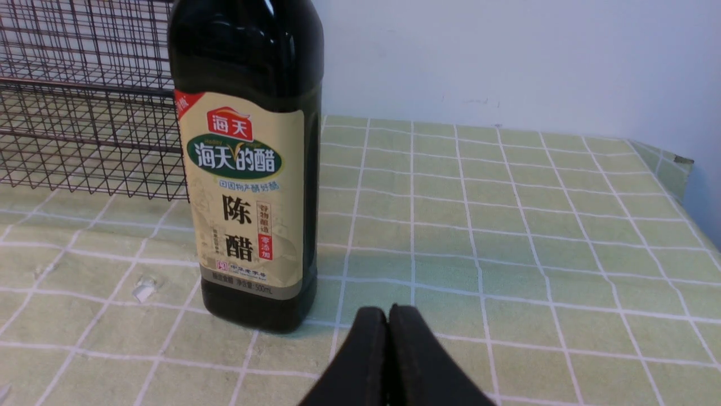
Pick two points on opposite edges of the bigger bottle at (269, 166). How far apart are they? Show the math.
True span ≈ 6.5 cm
Edge pixels: (185, 166), (318, 166)
Span in pixels = 318 − 185 = 133 px
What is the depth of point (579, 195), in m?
0.507
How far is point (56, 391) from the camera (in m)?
0.277
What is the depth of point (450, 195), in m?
0.479
